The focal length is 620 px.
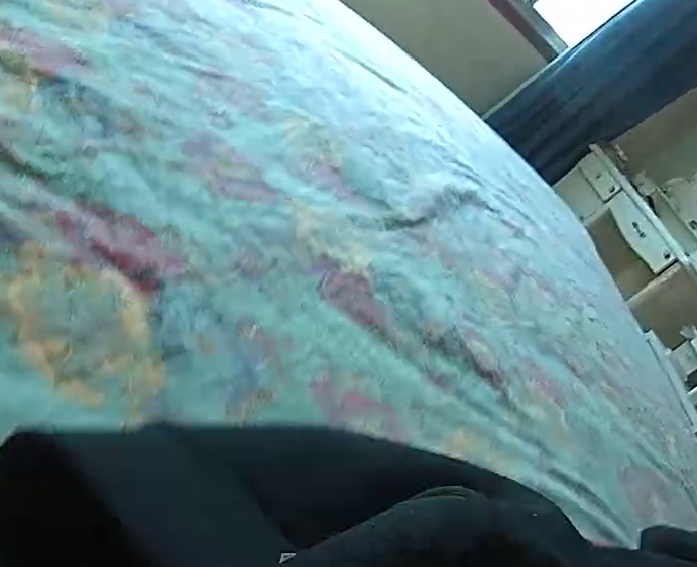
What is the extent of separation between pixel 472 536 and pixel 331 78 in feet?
2.566

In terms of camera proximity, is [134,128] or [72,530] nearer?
[72,530]

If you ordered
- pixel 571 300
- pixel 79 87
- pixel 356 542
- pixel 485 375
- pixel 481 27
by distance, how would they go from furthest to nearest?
pixel 481 27, pixel 571 300, pixel 485 375, pixel 79 87, pixel 356 542

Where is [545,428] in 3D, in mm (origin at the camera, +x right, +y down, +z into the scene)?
(174, 123, 514)

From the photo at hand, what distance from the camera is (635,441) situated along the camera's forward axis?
2.370 feet

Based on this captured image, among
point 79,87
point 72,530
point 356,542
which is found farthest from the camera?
point 79,87

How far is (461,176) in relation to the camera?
0.957m

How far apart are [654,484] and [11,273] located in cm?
72.3

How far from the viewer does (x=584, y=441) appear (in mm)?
564

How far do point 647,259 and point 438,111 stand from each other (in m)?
1.635

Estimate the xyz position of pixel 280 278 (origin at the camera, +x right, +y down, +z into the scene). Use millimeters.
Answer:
(-40, -3, 365)

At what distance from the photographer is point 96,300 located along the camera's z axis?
9.74 inches

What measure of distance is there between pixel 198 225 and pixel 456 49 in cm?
307.2

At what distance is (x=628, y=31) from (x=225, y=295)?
321.5cm

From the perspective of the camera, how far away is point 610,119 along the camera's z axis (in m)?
3.090

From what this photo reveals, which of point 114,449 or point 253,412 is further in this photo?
point 253,412

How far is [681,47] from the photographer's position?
111.38 inches

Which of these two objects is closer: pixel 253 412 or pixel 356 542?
pixel 356 542

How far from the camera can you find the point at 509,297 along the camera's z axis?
2.288 feet

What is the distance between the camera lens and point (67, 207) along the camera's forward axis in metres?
0.275

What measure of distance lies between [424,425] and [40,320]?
0.759 ft

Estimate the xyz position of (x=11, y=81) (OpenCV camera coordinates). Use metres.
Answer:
(-0.195, -0.129, 0.313)

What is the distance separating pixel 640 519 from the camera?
1.812 feet
